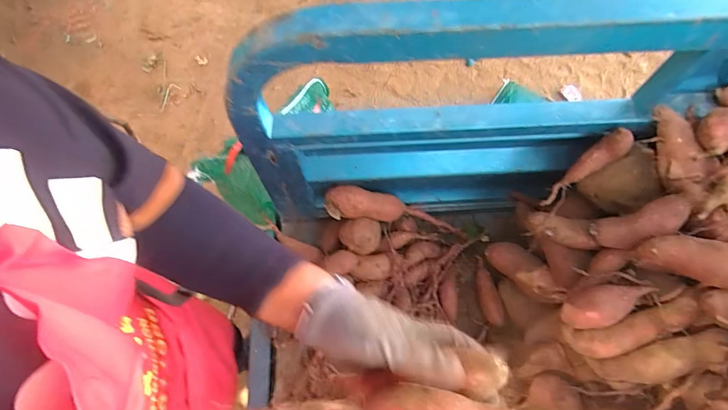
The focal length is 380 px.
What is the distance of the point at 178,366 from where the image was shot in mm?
403

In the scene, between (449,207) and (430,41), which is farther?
(449,207)

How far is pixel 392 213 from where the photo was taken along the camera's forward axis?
2.240ft

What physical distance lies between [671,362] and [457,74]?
1.633 m

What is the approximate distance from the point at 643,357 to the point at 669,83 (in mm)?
335

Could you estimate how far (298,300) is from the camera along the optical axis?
0.328m

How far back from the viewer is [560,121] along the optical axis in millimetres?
505

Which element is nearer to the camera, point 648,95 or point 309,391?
point 648,95

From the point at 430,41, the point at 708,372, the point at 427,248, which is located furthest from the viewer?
the point at 427,248

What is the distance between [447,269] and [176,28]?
2334mm

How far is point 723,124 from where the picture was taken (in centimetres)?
45.4

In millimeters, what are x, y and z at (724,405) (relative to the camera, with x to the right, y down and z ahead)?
(385, 214, 406)

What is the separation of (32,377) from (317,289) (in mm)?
188

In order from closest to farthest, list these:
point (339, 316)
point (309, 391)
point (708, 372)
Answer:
point (339, 316), point (708, 372), point (309, 391)

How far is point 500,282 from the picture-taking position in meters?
0.682

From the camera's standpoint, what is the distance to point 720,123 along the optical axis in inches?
18.00

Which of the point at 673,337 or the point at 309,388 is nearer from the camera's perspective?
the point at 673,337

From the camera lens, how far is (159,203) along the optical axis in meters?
0.321

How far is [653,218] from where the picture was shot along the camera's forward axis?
1.577 ft

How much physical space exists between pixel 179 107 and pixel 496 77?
5.039ft

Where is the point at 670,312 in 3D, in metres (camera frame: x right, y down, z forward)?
(0.386, 0.135, 0.479)

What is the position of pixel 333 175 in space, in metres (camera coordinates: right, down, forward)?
(-0.048, -0.047, 0.608)

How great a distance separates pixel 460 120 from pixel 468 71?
148.5 centimetres
